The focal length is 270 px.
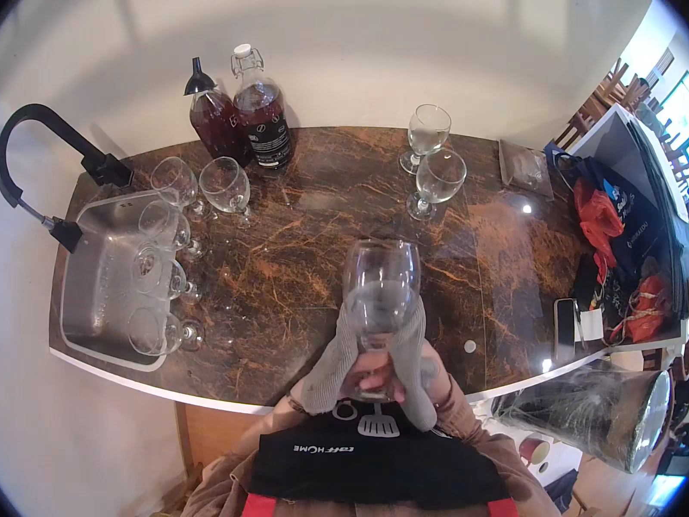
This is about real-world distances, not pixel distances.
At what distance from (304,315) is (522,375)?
0.474 m

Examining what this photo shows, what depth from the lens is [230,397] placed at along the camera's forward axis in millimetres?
410

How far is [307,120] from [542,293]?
0.681 metres

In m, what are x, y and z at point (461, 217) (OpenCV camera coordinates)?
(0.247, -0.086, 0.523)

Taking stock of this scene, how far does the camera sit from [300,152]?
0.555 meters

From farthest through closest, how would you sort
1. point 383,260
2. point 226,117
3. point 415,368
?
point 226,117, point 383,260, point 415,368

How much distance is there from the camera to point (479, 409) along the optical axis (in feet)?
2.091

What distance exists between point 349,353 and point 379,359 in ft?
0.096

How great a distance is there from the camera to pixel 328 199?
521 mm

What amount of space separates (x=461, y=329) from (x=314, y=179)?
419 millimetres

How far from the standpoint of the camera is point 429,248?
0.500 metres

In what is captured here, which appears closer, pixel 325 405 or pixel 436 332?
pixel 325 405

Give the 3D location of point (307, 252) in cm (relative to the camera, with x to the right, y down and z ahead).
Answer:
(-6.8, -1.0, 49.1)

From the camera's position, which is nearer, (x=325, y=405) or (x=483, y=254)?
(x=325, y=405)

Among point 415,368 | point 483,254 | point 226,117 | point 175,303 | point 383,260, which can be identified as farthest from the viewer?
point 483,254

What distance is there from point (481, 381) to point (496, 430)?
391 mm

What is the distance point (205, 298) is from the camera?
46.0 centimetres

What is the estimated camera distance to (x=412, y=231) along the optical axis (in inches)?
19.99

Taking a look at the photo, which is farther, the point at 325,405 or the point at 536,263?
the point at 536,263

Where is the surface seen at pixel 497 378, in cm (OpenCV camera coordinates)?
(31.0, 24.2, 43.2)

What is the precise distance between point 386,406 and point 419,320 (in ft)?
0.538

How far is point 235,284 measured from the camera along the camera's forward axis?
47.1 centimetres

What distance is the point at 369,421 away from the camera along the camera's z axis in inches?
10.59
